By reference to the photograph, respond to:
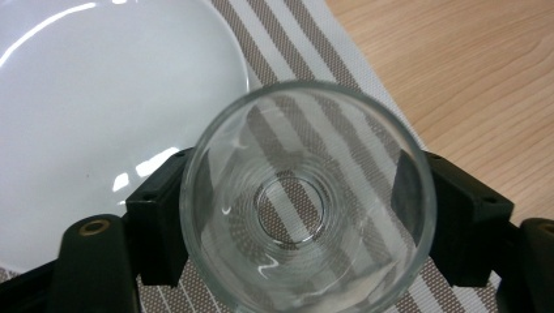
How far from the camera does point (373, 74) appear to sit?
7.58 inches

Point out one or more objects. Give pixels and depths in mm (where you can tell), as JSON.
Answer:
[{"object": "small glass", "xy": [307, 196]}, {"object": "striped mat", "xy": [314, 44], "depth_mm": 198}]

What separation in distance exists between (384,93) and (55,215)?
0.223m

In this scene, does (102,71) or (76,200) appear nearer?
(76,200)

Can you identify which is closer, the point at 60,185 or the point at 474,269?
the point at 474,269

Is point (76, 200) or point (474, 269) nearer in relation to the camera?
point (474, 269)

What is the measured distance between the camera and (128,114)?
18.8cm

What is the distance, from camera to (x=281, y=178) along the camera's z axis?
171 millimetres

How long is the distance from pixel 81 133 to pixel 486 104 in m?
0.270

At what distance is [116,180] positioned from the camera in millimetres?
178

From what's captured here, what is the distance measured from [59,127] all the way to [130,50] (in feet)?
0.230

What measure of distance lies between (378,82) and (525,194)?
11.5 centimetres

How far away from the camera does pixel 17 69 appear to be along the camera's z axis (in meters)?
0.197

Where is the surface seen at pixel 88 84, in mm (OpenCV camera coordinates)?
(-130, -50, 193)

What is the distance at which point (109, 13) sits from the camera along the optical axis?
20.3 centimetres

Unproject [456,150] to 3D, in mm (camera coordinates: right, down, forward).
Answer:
(116, -4, 182)

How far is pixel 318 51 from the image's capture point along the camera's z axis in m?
0.197

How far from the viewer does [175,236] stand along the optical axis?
0.075 m
